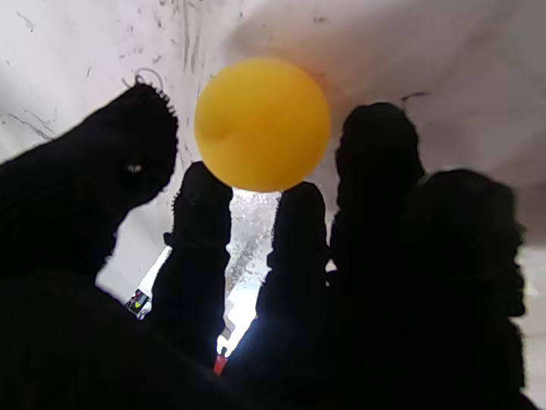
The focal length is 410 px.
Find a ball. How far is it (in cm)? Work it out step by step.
Position in the image: (260, 107)
Edge pixels: (194, 125), (330, 125)
Size in the image = 330 - 194 = 136 px
True size ≈ 3.7 cm
Distance = focal length * true size / size in the image = 410 * 3.7 / 136 = 11.2 cm
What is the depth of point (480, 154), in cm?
11.2
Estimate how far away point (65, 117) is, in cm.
27.5
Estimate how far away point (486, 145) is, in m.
0.108
